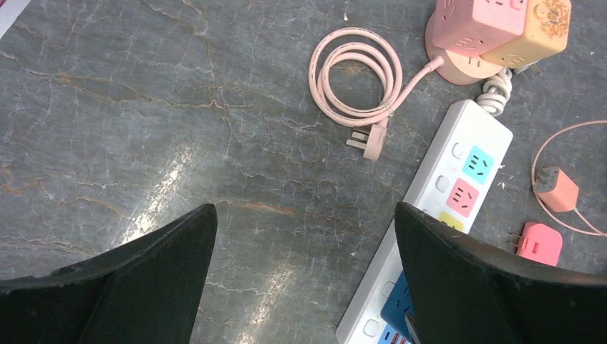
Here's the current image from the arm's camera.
With a dark bar growing down from the image's top, would the yellow cube at pixel x=540, y=42 stay uncovered longer than the pink plug at pixel x=540, y=241? no
If the photo is revealed on screen with a downward wipe, which of the yellow cube at pixel x=540, y=42 or the pink plug at pixel x=540, y=241 shows up first? the yellow cube
Moving the pink plug at pixel x=540, y=241 the greatest distance sideways to touch a side border, which border, left or right, would it touch? left
